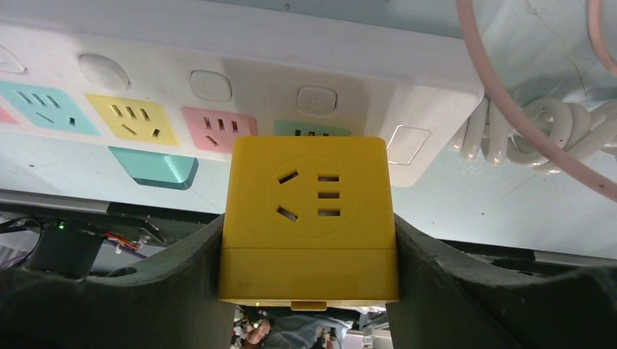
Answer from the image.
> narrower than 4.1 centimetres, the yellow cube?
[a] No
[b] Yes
a
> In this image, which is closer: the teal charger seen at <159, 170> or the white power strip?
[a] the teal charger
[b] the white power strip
b
